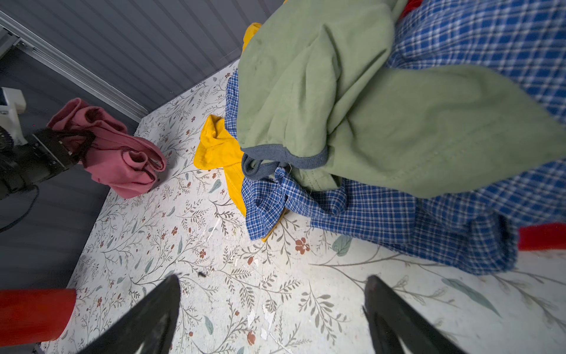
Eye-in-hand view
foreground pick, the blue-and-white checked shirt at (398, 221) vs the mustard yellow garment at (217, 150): The blue-and-white checked shirt
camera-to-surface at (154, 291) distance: 0.080m
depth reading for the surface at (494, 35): 0.100m
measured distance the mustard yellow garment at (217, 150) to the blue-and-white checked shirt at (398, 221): 0.323m
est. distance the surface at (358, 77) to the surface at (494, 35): 0.064m
